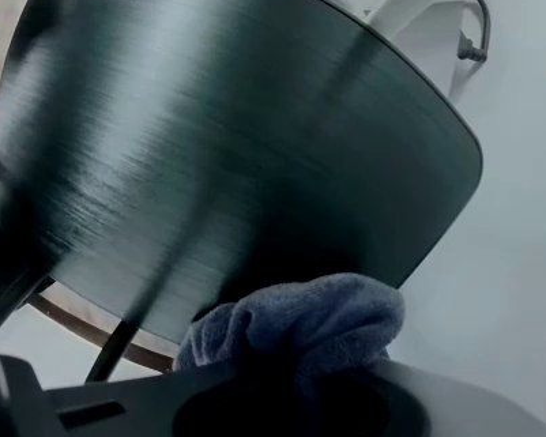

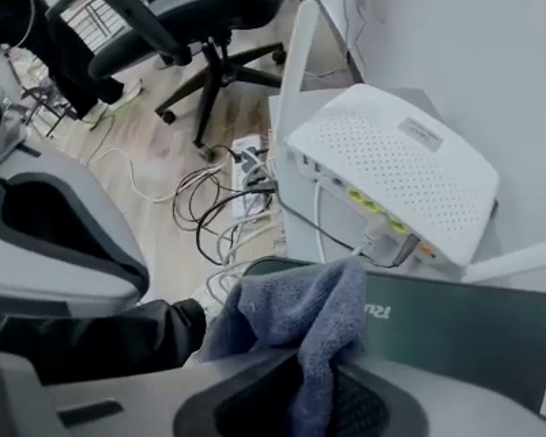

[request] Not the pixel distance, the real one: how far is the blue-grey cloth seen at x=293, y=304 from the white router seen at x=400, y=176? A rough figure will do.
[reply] Somewhere around 13 cm.
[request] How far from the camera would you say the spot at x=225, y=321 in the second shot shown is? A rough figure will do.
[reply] Looks like 10 cm.
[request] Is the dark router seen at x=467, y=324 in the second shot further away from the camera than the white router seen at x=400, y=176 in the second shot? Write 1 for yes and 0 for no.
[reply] 0
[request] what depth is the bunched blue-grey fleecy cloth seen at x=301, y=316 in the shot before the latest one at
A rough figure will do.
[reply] Approximately 8 cm.
